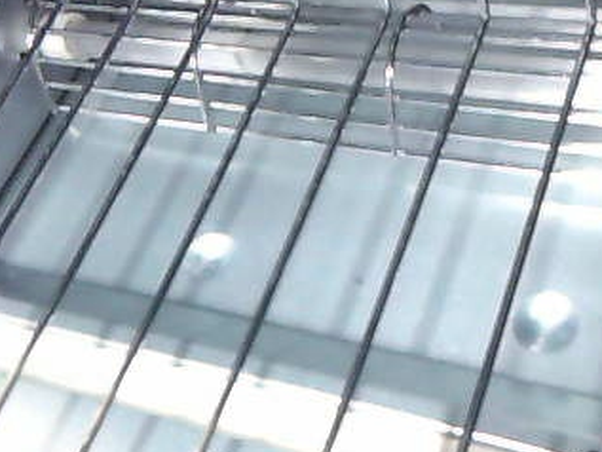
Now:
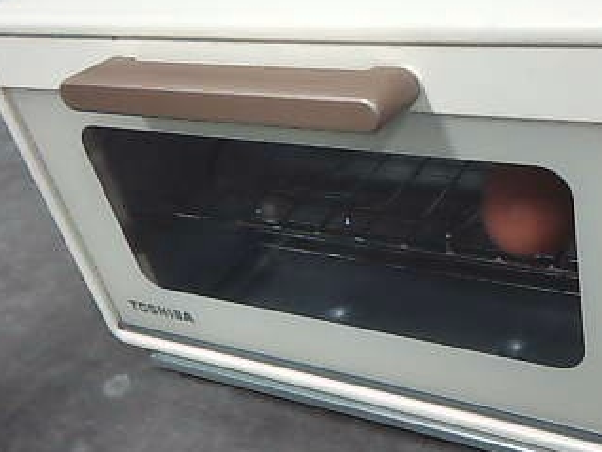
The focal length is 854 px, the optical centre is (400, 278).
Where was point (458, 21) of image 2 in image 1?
out of view
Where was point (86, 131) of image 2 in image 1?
out of view
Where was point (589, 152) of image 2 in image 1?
out of view
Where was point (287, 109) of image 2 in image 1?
out of view
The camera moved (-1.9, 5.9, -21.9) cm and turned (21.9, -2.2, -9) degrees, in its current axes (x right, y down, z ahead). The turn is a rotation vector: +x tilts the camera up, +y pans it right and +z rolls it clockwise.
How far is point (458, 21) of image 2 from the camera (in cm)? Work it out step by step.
Match in image 1: out of view, so can't triangulate
Estimated depth ≈ 25.5 cm
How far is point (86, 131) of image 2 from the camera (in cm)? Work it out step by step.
Match in image 1: out of view, so can't triangulate
Estimated depth ≈ 37.6 cm
